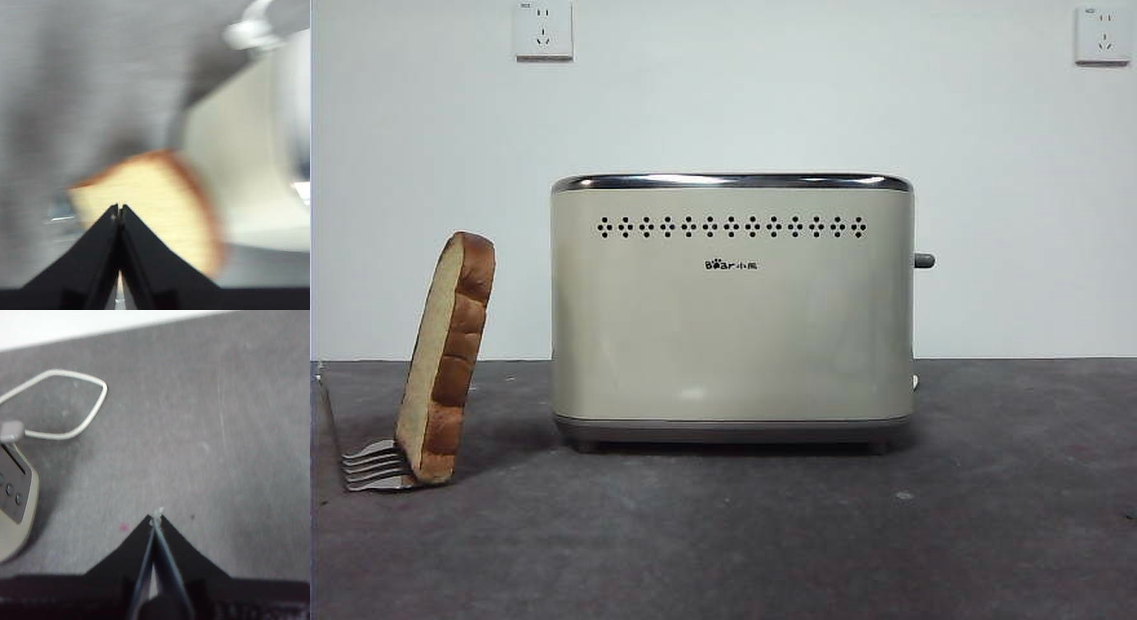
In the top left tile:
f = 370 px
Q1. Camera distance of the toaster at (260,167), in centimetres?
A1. Around 26 cm

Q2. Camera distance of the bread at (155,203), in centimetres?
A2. Around 27 cm

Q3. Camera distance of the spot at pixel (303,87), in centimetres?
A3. Around 28 cm

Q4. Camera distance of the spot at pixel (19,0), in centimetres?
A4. Around 40 cm

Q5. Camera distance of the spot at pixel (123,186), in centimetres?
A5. Around 28 cm

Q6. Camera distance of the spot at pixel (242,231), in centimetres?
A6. Around 33 cm

